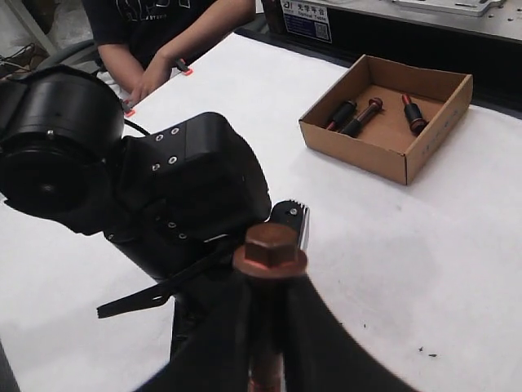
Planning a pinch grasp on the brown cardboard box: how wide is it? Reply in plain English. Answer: 15.2 cm or so.
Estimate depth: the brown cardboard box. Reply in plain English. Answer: Its depth is about 46.4 cm.
